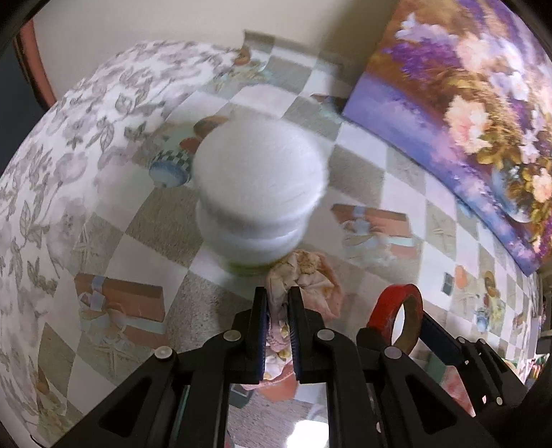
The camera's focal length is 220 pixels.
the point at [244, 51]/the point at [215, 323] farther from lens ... The point at [244, 51]
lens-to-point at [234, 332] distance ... 8 cm
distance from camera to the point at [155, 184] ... 18 cm
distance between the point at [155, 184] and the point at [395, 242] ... 24 cm
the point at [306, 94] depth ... 26 cm
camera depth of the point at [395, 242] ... 20 cm
